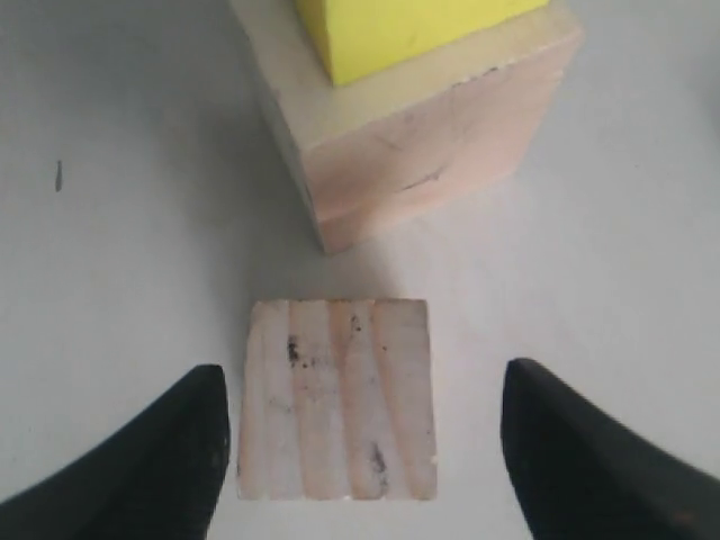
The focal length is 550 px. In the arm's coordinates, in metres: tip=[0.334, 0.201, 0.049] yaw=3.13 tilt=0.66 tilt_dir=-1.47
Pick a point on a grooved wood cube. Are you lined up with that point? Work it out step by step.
Grooved wood cube: at (339, 398)
Going straight down, the gripper lands at: (369, 406)
Gap right in the picture ~ -0.008 m
Gap up in the picture ~ 0.002 m
Picture right, in the arm's axes = (cos(yaw), sin(yaw)) = (cos(3.13), sin(3.13)) = (-1.000, 0.012)
Picture up, in the arm's axes = (-sin(yaw), cos(yaw)) = (-0.012, -1.000)
Move = gap right * picture right + gap up * picture up = -0.008 * (-1.000, 0.012) + 0.002 * (-0.012, -1.000) = (0.008, -0.002) m
New position = tip + move = (0.334, 0.201) + (0.008, -0.002) = (0.342, 0.199) m
Length of the move = sqrt(0.008**2 + (-0.002)**2) = 0.008 m
Lined up (within 0.02 m)? 0.008 < 0.02, so yes
